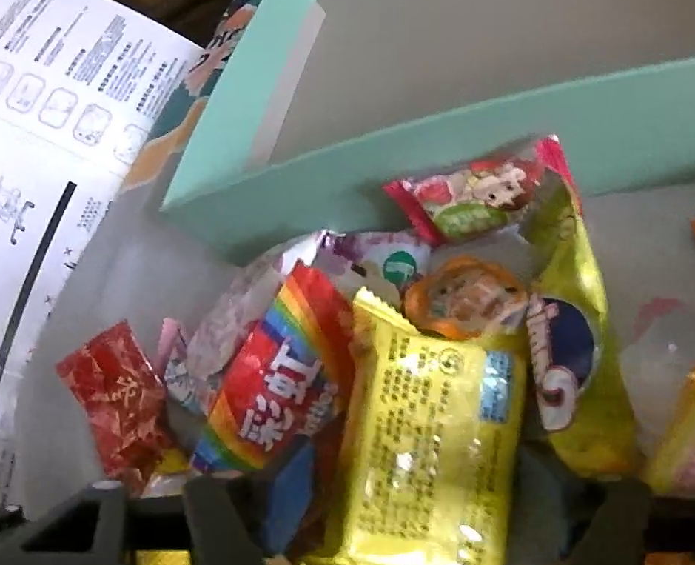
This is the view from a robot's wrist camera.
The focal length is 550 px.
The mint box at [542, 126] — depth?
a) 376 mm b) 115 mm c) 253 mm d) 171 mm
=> d)
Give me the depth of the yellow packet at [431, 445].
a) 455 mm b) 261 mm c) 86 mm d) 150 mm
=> d)
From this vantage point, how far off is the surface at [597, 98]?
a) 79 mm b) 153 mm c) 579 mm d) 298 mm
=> b)
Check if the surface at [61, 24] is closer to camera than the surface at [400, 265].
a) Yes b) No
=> b)
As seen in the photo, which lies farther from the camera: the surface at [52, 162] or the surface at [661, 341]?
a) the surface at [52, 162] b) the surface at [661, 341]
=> a)
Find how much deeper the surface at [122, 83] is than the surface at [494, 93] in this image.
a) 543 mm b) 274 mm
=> b)
